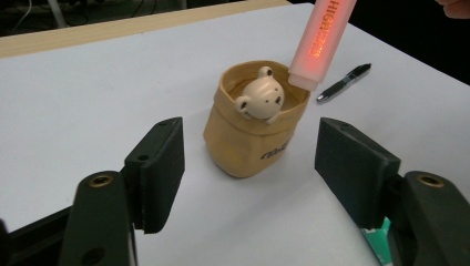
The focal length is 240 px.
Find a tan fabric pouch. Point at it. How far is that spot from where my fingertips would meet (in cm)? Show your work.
Where the fingertips would meet: pixel (256, 137), depth ≈ 11.2 cm
Tan fabric pouch: pixel (249, 144), depth ≈ 18.6 cm
Ahead = object depth - fingertip depth = 18.6 - 11.2 = 7.4 cm
Right of the fingertips ≈ 0.2 cm
Down from the fingertips ≈ 0.7 cm
Total distance = √(ahead² + right² + down²) = √(7.4² + 0.2² + 0.7²) = 7.4 cm
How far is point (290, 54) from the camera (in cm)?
38.2
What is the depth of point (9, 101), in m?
0.247
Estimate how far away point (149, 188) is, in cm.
7.2
